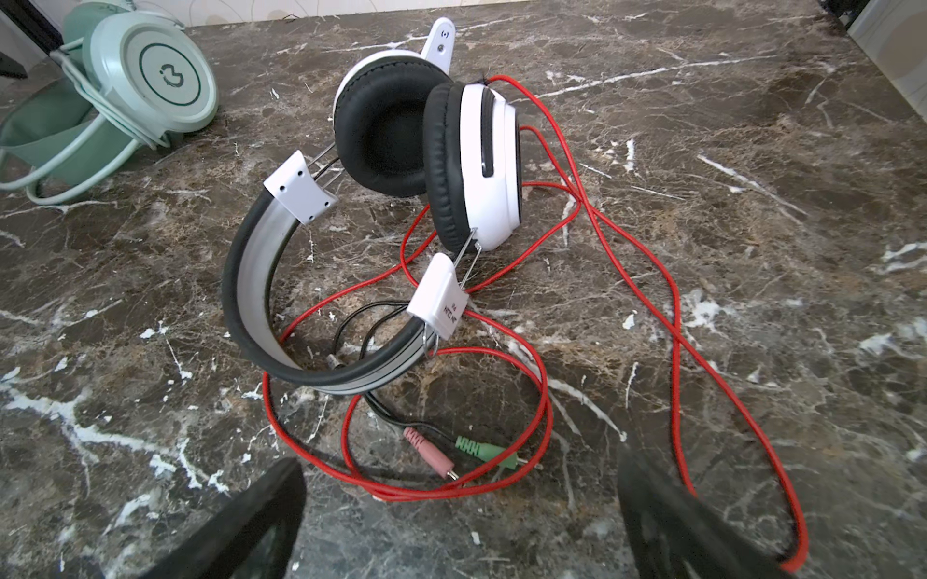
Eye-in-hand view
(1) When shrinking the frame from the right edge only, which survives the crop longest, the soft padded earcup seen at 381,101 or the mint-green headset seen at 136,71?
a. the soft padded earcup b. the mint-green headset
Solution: b
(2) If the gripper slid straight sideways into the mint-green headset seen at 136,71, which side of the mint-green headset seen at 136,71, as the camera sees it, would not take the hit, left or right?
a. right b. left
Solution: b
